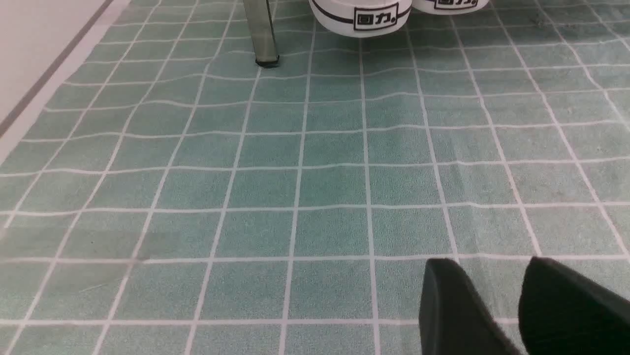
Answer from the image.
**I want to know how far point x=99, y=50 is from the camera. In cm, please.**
around 46.1 centimeters

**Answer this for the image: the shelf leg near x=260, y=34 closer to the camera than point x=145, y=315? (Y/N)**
N

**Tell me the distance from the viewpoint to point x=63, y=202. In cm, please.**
around 30.7 centimeters

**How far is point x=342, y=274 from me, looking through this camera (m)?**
around 0.251 meters

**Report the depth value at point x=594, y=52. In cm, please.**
around 39.5 centimeters

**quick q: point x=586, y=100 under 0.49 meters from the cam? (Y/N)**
Y

